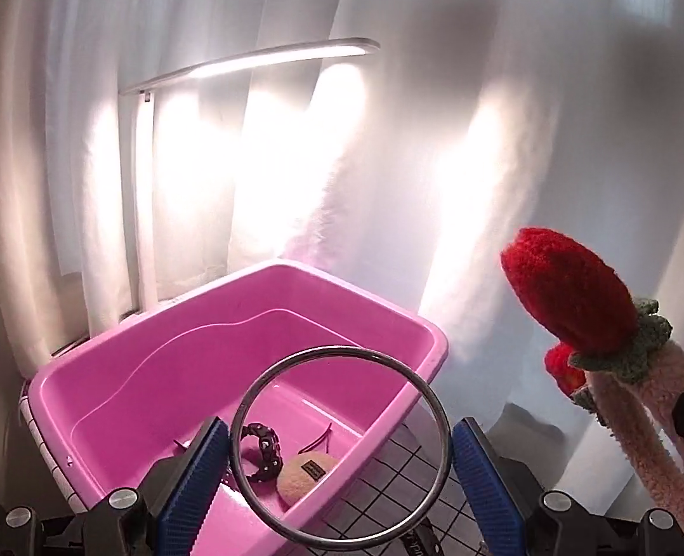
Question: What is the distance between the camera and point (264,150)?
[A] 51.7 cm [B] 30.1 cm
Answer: [A]

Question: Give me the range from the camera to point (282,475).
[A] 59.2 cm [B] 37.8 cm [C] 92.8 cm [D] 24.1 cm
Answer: [B]

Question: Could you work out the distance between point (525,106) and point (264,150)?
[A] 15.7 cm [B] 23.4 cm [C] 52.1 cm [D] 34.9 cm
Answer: [D]

